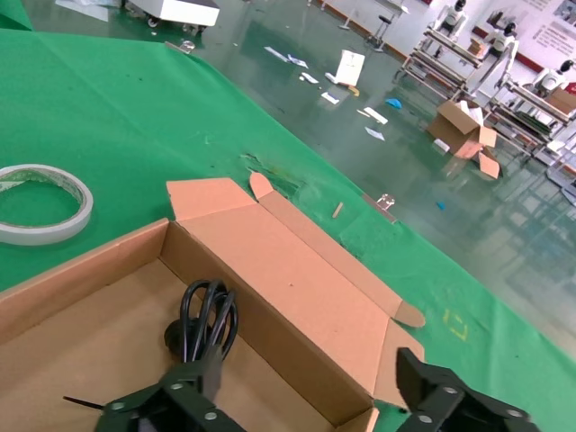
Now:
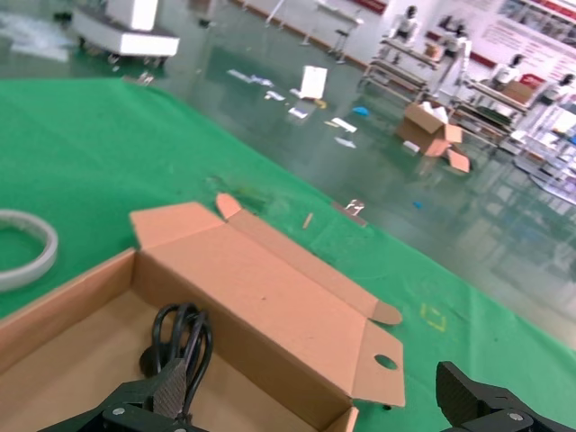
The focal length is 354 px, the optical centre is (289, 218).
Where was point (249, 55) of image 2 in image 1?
[287, 33]
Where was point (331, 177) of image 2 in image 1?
[356, 167]
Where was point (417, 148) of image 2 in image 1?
[447, 148]
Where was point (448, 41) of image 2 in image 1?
[495, 39]
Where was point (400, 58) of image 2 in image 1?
[442, 52]
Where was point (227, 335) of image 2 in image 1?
[252, 318]
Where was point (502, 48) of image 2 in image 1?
[552, 52]
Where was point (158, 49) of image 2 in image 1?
[198, 17]
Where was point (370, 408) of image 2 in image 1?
[386, 409]
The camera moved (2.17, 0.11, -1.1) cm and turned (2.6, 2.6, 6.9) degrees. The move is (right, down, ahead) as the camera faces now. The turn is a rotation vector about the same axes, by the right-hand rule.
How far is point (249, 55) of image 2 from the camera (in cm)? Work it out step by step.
Match in image 1: (287, 33)
Lens distortion: small
With the camera's turn undone = (287, 33) rotated by (-2.6, -2.6, -6.9) degrees = (250, 55)
Parallax in x = 250 - 249 = 1 px, too small to triangulate
Estimated depth ≈ 493.2 cm
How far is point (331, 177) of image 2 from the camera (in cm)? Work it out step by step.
Match in image 1: (356, 167)
Lens distortion: small
With the camera's turn undone = (356, 167) rotated by (-2.6, -2.6, -6.9) degrees = (334, 177)
Parallax in x = 334 - 331 = 3 px, too small to triangulate
Estimated depth ≈ 281.9 cm
